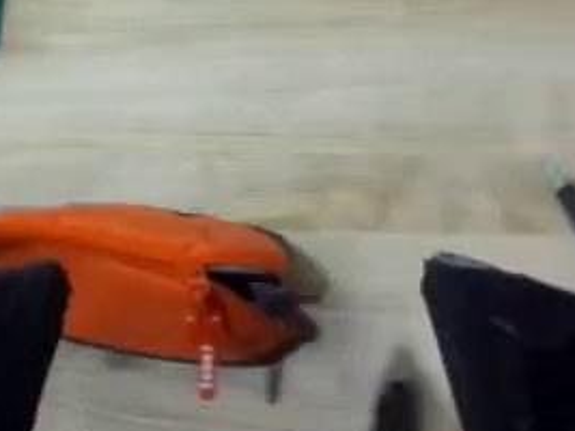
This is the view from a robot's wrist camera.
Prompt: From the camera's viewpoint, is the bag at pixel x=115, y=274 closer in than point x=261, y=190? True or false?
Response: true

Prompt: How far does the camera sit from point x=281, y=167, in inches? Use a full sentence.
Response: Relative to the camera, point x=281, y=167 sits at a depth of 19.0 in.

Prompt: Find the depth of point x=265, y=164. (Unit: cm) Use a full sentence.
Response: The estimated depth of point x=265, y=164 from the camera is 48.6 cm.

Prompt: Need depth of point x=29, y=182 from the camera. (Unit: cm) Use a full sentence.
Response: Point x=29, y=182 lies at roughly 54.0 cm from the camera.

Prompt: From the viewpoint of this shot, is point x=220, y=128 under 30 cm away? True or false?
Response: false

